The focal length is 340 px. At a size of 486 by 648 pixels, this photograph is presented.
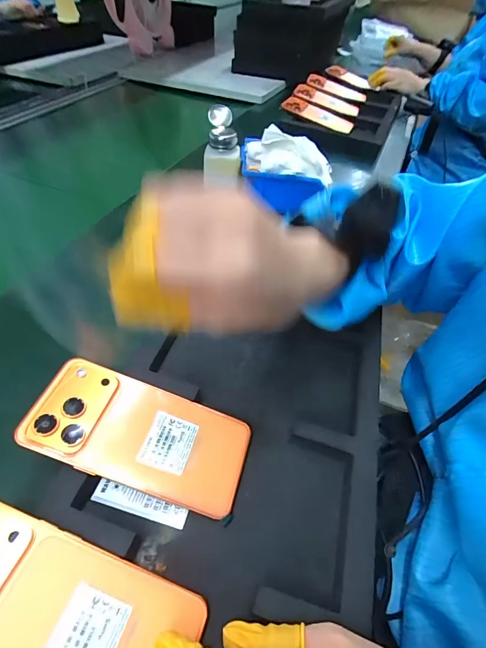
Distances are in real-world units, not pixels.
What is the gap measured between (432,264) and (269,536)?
26.0 cm

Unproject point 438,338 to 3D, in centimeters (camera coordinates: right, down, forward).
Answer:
(17.3, 1.3, 30.1)

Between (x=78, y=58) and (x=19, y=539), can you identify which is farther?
(x=78, y=58)

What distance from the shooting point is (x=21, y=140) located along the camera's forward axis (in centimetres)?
123.5

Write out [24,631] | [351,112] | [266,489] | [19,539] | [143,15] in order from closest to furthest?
1. [24,631]
2. [19,539]
3. [266,489]
4. [351,112]
5. [143,15]

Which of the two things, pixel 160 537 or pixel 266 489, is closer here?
pixel 160 537

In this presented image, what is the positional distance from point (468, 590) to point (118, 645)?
23.0 centimetres

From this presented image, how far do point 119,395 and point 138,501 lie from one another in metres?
0.080

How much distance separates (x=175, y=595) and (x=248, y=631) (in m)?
0.050

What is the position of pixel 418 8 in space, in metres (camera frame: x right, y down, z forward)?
(0.564, -1.010, 1.091)

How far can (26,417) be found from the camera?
24.4 centimetres

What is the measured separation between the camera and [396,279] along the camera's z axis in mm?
323

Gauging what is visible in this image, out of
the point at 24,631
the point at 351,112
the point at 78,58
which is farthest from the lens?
the point at 78,58

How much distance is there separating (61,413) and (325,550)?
213mm

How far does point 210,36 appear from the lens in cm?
105.9

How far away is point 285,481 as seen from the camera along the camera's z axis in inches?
10.67

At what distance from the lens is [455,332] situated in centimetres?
28.0

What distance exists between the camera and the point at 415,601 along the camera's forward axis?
0.251 m

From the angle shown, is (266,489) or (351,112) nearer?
(266,489)

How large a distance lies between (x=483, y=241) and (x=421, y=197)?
0.063 meters

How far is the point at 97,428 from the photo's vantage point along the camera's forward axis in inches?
10.08

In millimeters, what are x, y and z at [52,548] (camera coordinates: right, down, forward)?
(-116, 137, 208)

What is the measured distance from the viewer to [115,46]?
97.8cm
